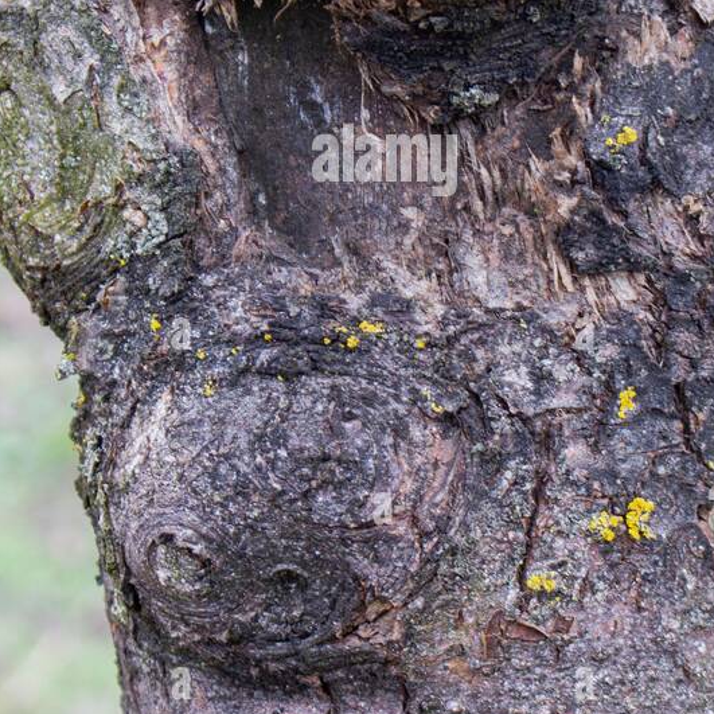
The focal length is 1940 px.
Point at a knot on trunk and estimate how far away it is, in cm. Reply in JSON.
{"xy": [280, 515], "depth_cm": 42.9}
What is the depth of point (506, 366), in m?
0.432
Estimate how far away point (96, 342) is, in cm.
44.8
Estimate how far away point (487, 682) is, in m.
0.435
